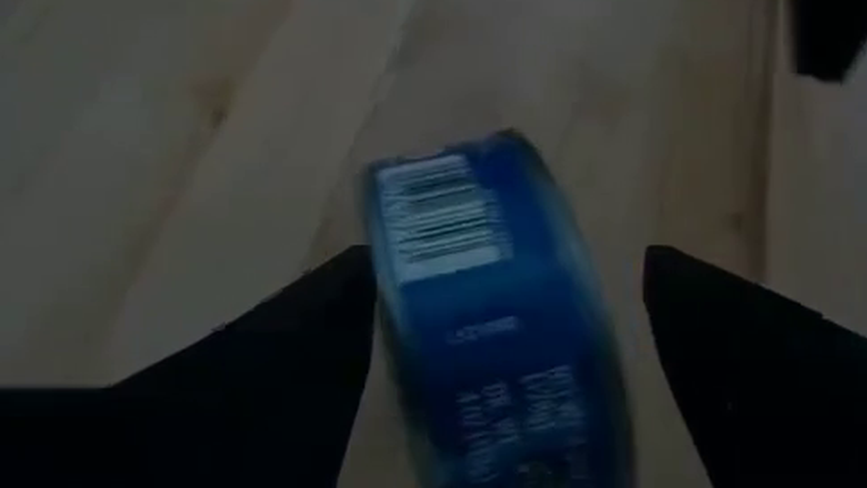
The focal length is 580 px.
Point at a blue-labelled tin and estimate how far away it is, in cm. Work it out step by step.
Location: (503, 353)
Edge pixels: (390, 348), (598, 301)
Span in pixels = √((598 − 390)² + (348 − 301)²) = 213 px
Real span ≈ 3.3 cm
Distance = focal length × real span / span in pixels = 580 × 3.3 / 213 = 9.0 cm
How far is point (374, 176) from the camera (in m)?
0.098
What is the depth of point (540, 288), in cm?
8.8
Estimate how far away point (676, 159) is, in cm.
19.5
